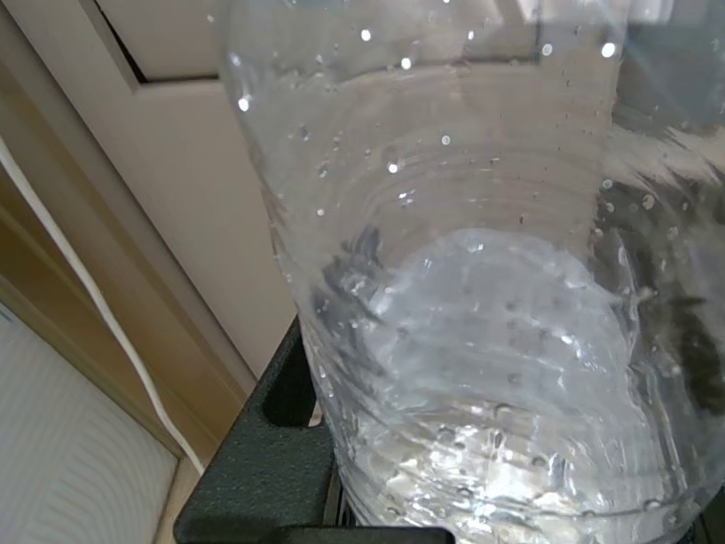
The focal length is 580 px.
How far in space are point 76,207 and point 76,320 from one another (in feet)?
0.43

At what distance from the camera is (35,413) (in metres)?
0.56

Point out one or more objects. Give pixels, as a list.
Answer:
- clear plastic bottle (549, 218)

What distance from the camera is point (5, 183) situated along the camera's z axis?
0.48 meters

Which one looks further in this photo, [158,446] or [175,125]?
[158,446]

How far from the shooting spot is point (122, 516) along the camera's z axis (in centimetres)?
67.1

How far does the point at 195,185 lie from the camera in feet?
1.73

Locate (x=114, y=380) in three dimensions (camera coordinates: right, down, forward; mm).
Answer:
(-257, 115, 647)

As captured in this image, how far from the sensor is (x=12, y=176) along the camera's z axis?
0.44m

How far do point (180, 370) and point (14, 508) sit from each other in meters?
0.20

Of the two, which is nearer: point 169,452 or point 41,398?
point 41,398

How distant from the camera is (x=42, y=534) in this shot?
56.0 centimetres

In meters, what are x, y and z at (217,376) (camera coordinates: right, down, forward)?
(-0.165, 0.123, 0.702)

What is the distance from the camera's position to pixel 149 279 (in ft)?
1.91

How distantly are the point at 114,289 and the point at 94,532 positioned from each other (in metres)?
0.26

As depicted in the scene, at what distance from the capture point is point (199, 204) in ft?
1.79

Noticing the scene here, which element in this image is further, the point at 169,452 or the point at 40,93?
the point at 169,452

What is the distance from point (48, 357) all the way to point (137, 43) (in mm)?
308
